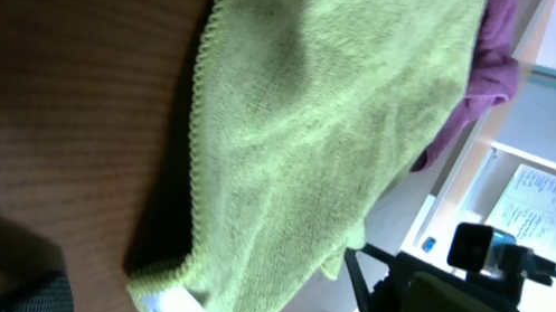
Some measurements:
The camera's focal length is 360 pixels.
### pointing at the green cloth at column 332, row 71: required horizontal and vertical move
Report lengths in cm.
right: 4.0 cm, up: 4.1 cm

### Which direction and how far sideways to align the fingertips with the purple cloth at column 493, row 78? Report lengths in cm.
right: 28.2 cm

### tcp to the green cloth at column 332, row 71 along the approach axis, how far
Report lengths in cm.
approximately 7.4 cm

